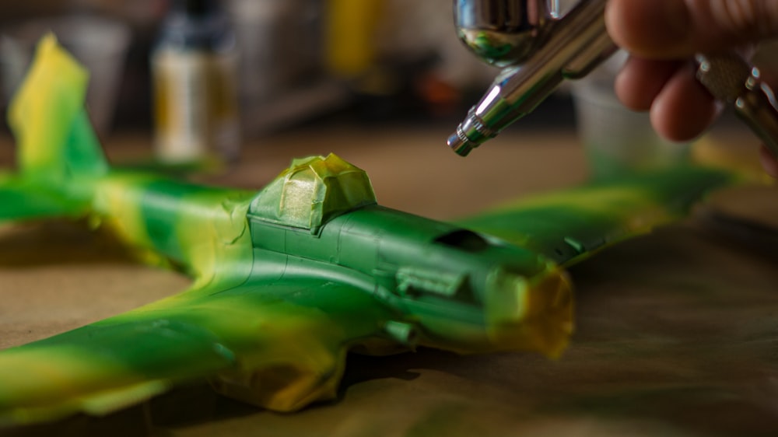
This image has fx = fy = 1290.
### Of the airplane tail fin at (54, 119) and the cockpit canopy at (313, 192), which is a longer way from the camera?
the airplane tail fin

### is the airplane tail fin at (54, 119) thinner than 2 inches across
yes

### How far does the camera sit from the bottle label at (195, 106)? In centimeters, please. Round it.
56 centimeters

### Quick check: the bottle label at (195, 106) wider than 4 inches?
no

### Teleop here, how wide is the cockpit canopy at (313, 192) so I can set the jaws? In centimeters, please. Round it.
2 centimeters

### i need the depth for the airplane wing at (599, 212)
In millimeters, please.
452 millimeters

